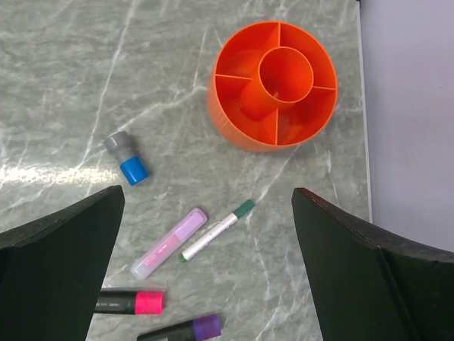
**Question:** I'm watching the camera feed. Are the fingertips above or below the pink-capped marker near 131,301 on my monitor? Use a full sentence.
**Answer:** In the picture, the fingertips are above the pink-capped marker near 131,301.

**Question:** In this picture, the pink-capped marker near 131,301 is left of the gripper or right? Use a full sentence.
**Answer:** For alignment with the pink-capped marker near 131,301, the direction of travel is left.

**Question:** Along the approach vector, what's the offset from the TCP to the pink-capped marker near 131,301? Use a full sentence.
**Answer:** The forward distance from the fingertips along the tool axis to the pink-capped marker near 131,301 is 0.6 inches.

